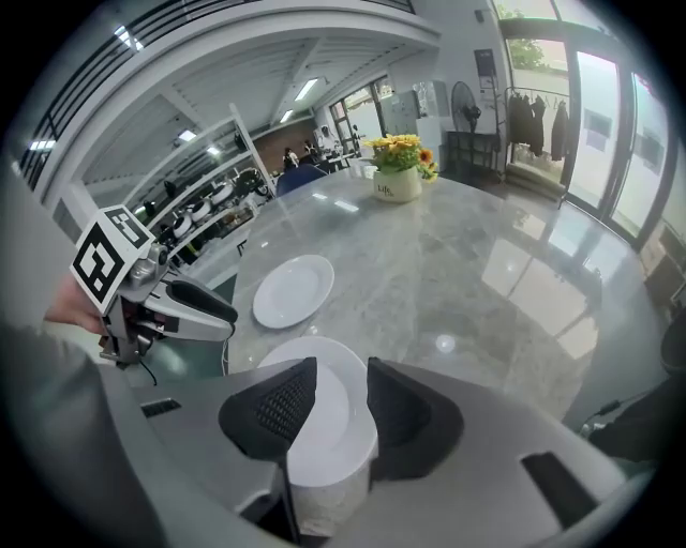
larger plate pixel = (294, 288)
the spot at (292, 176)-the spot at (362, 394) closer to camera = spot at (362, 394)
camera-nearest of the spot at (339, 131) and the smaller plate seen at (321, 419) = smaller plate seen at (321, 419)
